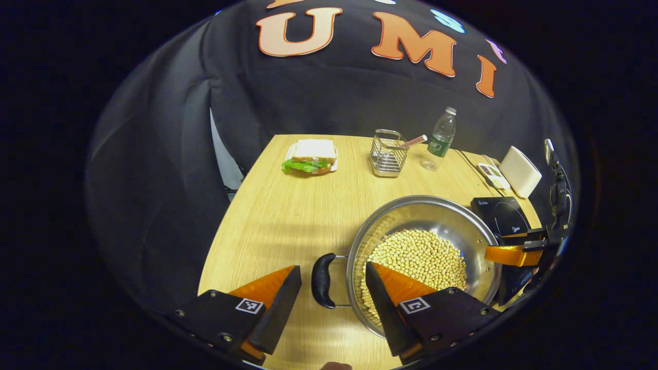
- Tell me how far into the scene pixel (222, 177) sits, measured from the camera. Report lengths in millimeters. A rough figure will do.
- Roughly 737 mm.
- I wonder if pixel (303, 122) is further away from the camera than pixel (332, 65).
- Yes
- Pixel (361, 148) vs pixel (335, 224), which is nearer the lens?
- Pixel (335, 224), it seems.
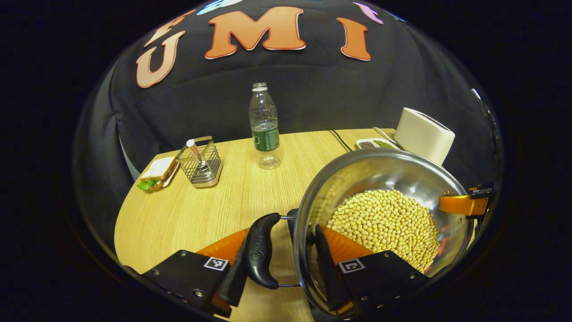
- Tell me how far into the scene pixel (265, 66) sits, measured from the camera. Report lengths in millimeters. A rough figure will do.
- Roughly 370 mm.
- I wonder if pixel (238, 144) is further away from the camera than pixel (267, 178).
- Yes
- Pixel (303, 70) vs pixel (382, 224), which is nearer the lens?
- Pixel (382, 224), it seems.
